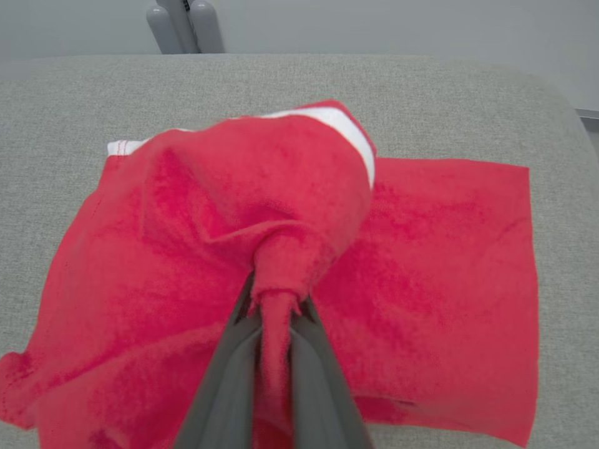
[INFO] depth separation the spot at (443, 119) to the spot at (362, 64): 0.041 m
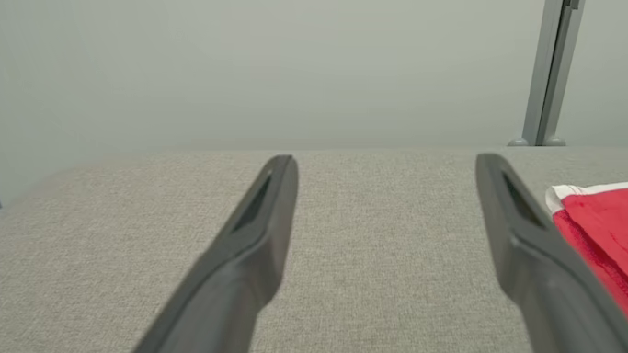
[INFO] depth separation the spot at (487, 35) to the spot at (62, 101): 0.126 m
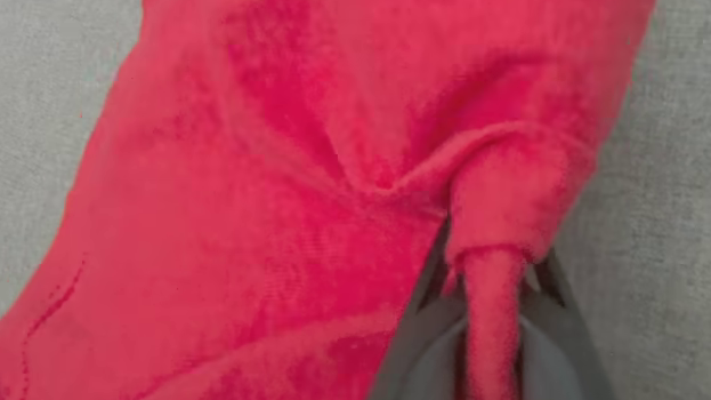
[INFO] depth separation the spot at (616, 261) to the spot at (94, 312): 0.041 m
